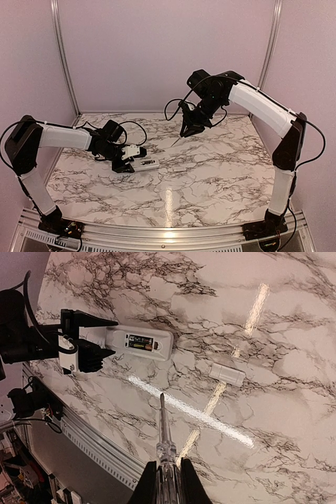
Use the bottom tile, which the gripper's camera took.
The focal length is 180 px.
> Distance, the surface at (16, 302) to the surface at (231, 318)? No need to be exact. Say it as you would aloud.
thirty centimetres
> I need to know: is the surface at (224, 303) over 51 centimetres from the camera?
no
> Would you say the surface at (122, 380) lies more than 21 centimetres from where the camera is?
yes
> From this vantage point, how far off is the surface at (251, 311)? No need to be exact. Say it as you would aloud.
twenty-four centimetres
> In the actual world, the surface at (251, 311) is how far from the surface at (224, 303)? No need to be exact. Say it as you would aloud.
four centimetres
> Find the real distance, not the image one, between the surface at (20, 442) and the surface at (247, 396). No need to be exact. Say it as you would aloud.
one hundred fifty centimetres
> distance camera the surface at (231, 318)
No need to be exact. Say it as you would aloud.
twenty-six centimetres
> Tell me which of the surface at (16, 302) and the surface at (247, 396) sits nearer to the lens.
the surface at (16, 302)
